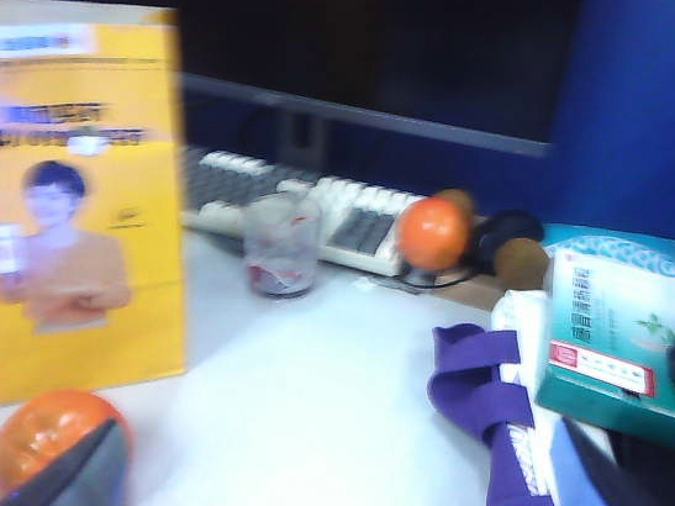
the large orange fruit at column 46, row 438 forward distance from tips along the tool axis: 13.6 centimeters.
required lateral move for the large orange fruit at column 46, row 438: Left.
Cam view up-or-down from the tool axis for the large orange fruit at column 46, row 438: Down.
